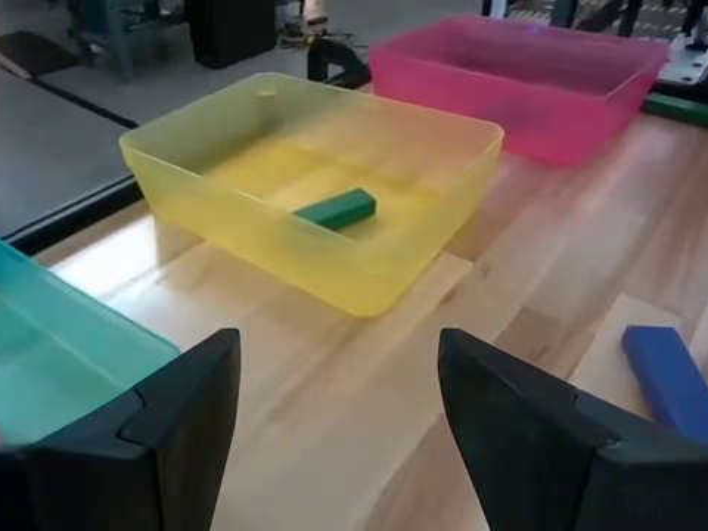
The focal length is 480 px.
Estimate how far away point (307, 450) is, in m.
0.247
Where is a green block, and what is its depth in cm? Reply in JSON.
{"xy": [348, 207], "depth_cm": 37.9}
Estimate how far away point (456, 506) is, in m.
0.221
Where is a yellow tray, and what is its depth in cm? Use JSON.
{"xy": [286, 140], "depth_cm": 49.8}
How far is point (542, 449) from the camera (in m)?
0.069
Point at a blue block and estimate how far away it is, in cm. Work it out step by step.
Location: (679, 397)
Endpoints: (651, 407), (702, 378)
Apparent size = sqrt((702 - 651)**2 + (407 - 378)**2) = 59 px
Physical size ~ 3.0 cm
Distance = focal length * physical size / apparent size = 480 * 3.0 / 59 = 24.4 cm
